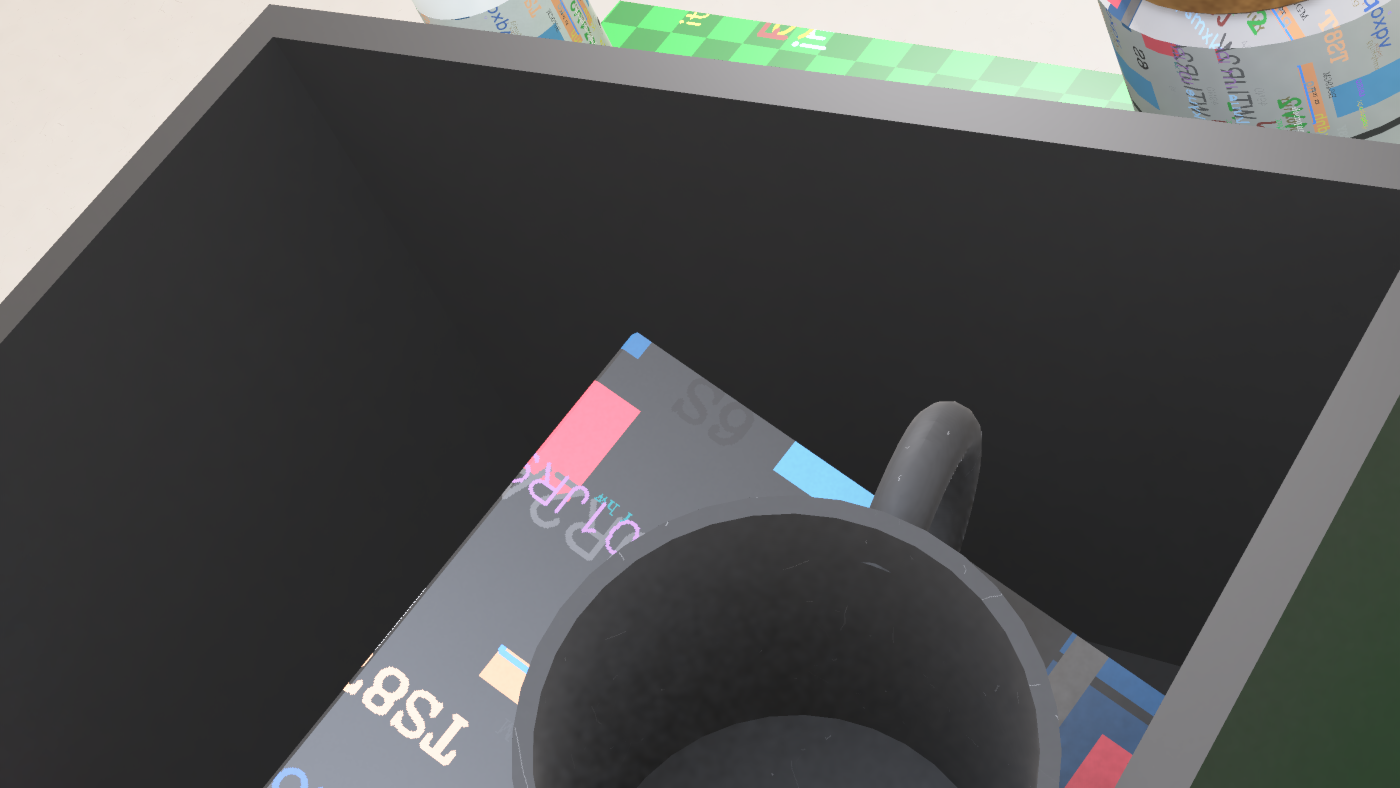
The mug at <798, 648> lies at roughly 16.3 inches from the camera.
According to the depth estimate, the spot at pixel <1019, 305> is 19.4 inches from the camera.
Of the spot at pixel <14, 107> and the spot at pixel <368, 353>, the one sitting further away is the spot at pixel <14, 107>.
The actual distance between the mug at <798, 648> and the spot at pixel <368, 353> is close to 9.0 inches.
